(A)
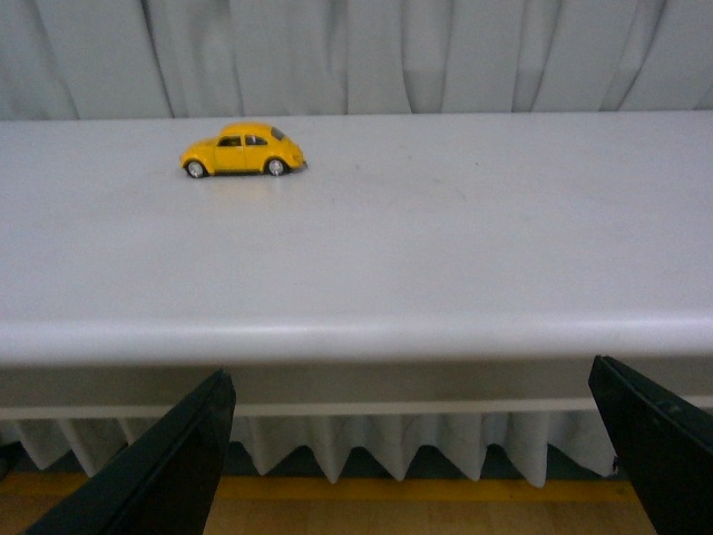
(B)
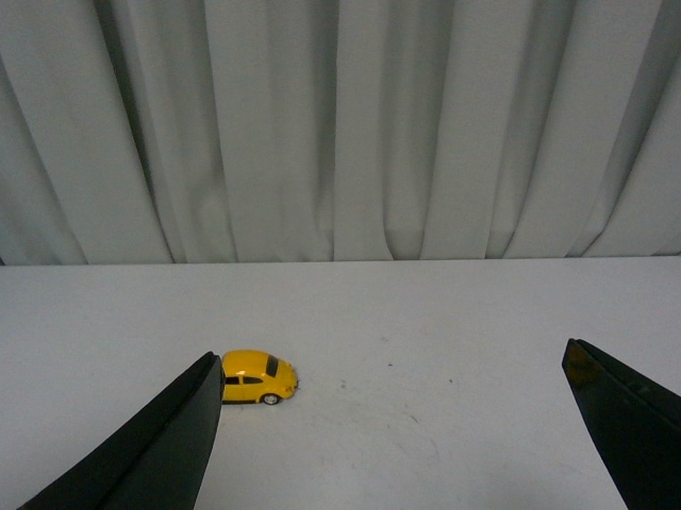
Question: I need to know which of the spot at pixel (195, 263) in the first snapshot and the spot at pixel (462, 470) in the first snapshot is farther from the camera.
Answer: spot at pixel (462, 470) in the first snapshot

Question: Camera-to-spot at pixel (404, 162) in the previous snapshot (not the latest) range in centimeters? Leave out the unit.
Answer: 49

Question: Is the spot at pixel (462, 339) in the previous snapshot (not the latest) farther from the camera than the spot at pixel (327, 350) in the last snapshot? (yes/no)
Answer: no

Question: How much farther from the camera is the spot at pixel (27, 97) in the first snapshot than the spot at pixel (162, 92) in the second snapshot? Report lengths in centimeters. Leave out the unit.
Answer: 14

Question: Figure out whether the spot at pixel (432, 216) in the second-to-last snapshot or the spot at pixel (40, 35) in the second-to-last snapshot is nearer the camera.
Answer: spot at pixel (432, 216) in the second-to-last snapshot

